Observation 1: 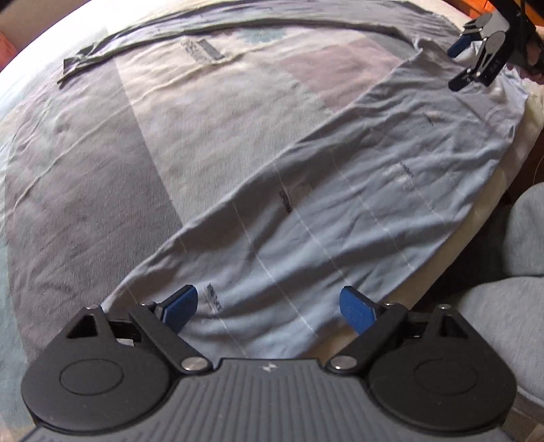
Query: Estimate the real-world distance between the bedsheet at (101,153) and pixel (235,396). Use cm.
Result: 25.9
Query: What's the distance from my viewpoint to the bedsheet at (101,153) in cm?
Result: 21.2
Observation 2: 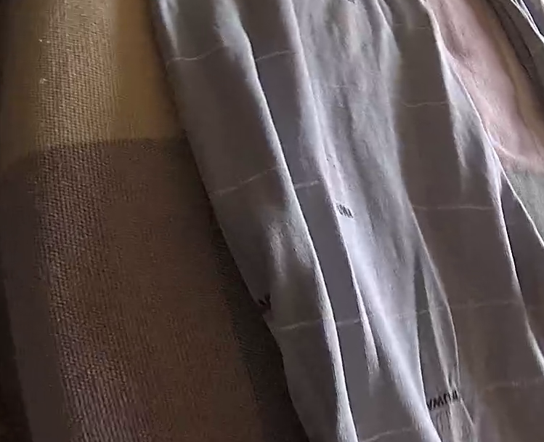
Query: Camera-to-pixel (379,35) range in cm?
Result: 25.3
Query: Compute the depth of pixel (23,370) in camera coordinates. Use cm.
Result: 14.7
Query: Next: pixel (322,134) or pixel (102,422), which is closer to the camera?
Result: pixel (102,422)
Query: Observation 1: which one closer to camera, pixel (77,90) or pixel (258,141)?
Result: pixel (258,141)
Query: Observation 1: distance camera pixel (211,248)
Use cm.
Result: 18.1
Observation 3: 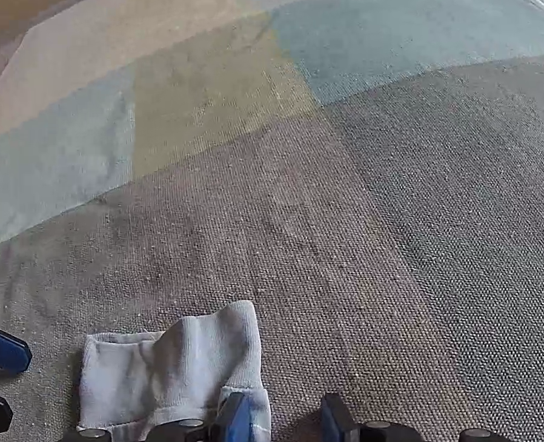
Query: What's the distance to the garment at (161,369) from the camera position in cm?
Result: 16.5
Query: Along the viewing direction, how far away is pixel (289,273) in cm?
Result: 20.1
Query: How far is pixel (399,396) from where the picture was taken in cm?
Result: 15.4
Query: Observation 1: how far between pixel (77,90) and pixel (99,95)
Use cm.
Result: 6.7
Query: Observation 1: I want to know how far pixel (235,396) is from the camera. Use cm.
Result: 4.9
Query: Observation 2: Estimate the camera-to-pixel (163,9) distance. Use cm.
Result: 19.5
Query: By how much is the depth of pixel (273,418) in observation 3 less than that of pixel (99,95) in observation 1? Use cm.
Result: 8.5
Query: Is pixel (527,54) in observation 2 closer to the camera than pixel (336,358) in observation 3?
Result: no
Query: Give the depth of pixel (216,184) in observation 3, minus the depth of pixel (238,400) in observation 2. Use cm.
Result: 9.1
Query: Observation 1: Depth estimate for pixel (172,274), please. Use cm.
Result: 17.5
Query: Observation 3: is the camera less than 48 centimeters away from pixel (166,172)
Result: yes
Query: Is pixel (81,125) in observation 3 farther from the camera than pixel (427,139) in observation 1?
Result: yes
